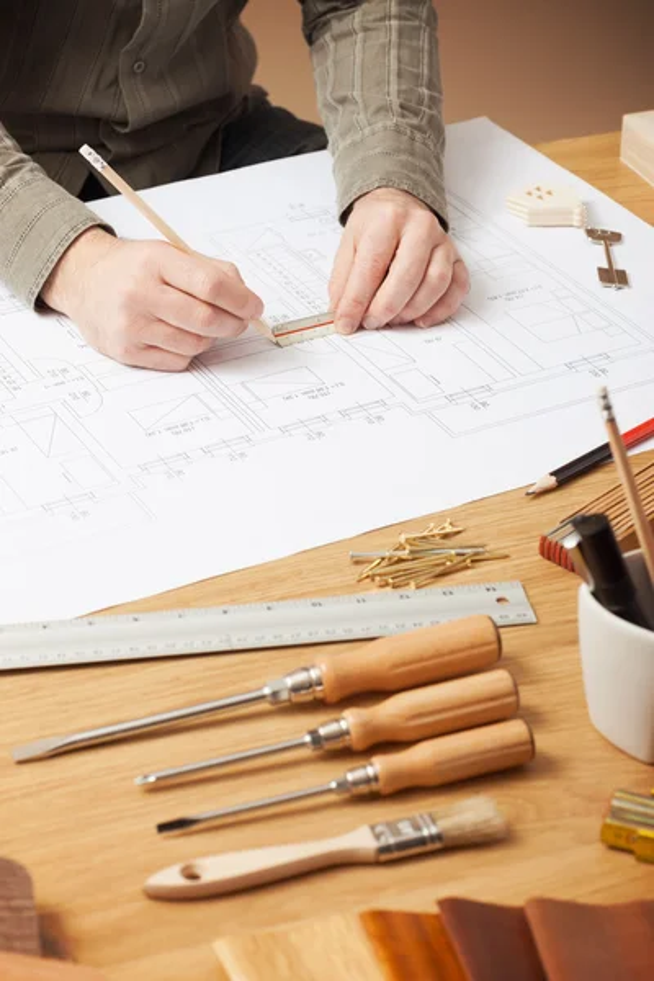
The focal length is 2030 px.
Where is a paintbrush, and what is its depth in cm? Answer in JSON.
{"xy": [331, 852], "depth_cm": 89.8}
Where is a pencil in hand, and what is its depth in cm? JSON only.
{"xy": [149, 215], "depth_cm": 130.9}
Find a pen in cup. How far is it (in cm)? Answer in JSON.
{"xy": [605, 568], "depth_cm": 91.4}
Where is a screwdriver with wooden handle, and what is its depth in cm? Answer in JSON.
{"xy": [326, 680], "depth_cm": 97.1}
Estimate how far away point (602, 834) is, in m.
0.914
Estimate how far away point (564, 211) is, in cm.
145.9
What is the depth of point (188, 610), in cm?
105.1
